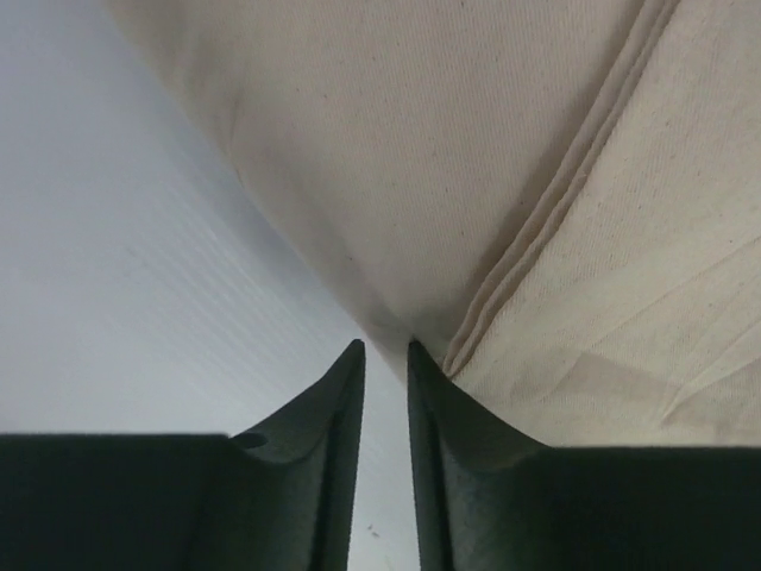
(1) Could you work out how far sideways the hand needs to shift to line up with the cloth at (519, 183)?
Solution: Right by 3.9 cm.
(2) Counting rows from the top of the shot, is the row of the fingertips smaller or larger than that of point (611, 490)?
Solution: Smaller.
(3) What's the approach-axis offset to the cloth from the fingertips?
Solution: Around 3.0 cm.
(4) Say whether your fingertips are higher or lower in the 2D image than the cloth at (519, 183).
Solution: Lower.
